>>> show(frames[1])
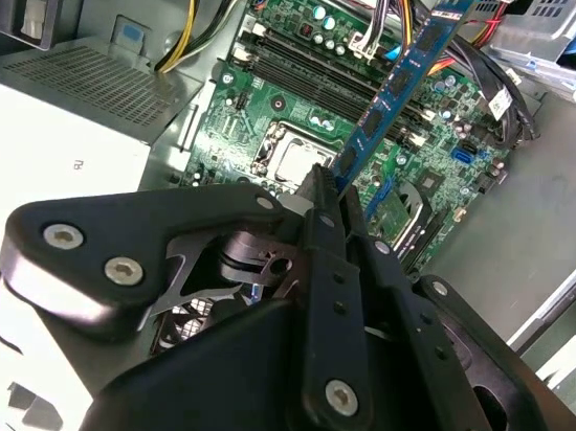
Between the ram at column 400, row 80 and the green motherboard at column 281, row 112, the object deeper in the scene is the green motherboard.
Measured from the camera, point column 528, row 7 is 22.7 cm away.
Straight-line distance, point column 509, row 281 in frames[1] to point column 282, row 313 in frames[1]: 26.9 cm.
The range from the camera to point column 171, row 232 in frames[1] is 8.9 cm.
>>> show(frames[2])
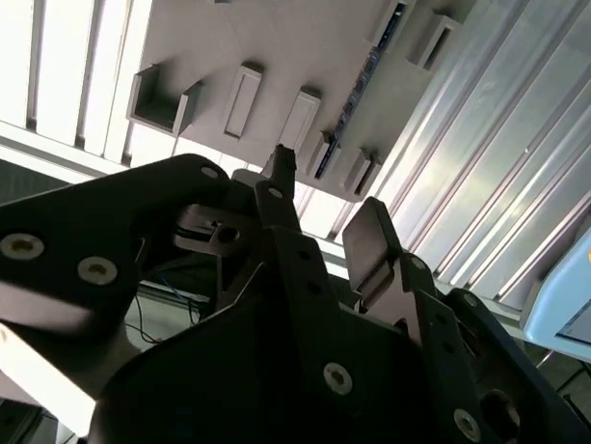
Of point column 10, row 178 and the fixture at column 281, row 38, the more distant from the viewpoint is point column 10, row 178.
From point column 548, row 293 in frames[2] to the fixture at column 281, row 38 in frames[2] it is 33.1 cm.
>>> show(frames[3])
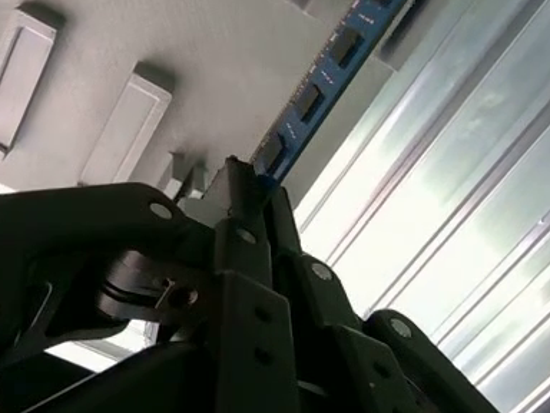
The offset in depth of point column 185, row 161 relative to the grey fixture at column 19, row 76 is 3.2 cm.
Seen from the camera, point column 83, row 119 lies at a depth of 22.5 cm.
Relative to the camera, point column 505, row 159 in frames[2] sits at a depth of 32.4 cm.
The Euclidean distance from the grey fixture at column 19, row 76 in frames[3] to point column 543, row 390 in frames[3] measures 31.6 cm.
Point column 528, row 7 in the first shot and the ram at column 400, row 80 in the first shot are 12.9 cm apart.
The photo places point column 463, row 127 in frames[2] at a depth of 31.1 cm.
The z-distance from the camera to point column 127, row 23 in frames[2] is 27.7 cm.
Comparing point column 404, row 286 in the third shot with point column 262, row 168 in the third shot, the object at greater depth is point column 404, row 286 in the third shot.
